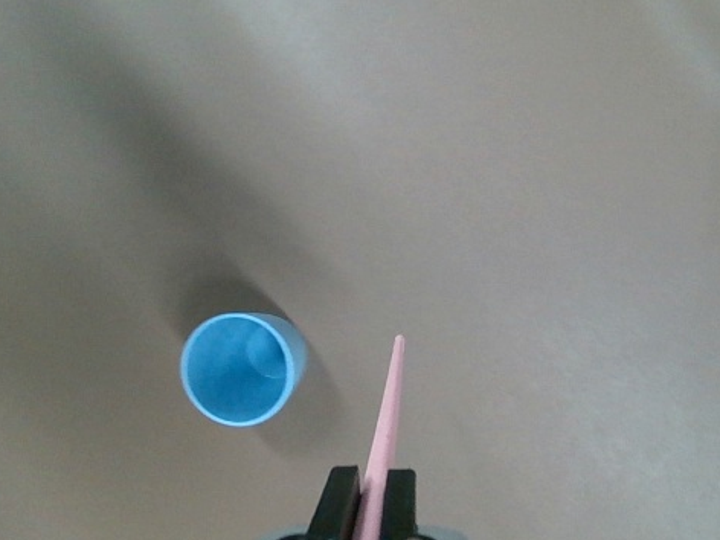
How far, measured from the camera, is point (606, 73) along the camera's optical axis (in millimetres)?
478

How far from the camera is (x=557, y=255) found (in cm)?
48.3

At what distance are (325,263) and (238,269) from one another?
76 millimetres

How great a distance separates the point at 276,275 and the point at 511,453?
0.251 metres

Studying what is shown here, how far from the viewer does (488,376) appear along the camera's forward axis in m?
0.491

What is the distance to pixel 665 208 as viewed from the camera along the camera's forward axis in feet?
1.546

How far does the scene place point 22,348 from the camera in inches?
21.34

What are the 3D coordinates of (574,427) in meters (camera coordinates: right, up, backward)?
(0.181, -0.133, -0.481)

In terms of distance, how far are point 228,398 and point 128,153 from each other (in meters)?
0.235

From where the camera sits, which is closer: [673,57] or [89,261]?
[673,57]

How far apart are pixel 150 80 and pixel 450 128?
0.263 meters

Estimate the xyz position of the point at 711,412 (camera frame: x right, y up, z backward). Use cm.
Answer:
(29.4, -12.0, -46.6)

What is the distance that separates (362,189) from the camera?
1.654 ft

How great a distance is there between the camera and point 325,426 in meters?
0.508

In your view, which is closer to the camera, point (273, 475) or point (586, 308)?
point (586, 308)

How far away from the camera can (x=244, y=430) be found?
51.7 centimetres

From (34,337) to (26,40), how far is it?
0.260 m

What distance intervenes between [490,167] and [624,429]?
0.248 meters

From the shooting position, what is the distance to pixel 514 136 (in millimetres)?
488

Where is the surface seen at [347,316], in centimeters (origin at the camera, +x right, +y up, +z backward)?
(-1.0, -4.0, -50.6)
